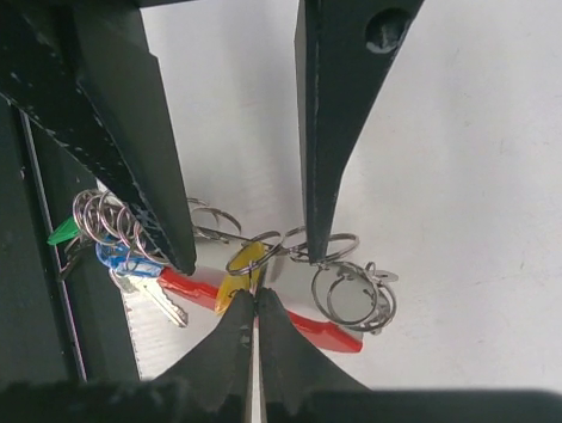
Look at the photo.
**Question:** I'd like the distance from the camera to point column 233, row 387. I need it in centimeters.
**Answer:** about 7.4 centimeters

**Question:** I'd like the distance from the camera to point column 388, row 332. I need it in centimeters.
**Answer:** about 25.9 centimeters

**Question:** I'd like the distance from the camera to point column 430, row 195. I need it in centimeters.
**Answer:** about 26.5 centimeters

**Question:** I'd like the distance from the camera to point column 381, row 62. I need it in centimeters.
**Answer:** about 9.1 centimeters

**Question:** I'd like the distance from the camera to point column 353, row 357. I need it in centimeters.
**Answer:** about 25.7 centimeters

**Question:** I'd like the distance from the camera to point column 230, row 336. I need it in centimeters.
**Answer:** about 10.2 centimeters

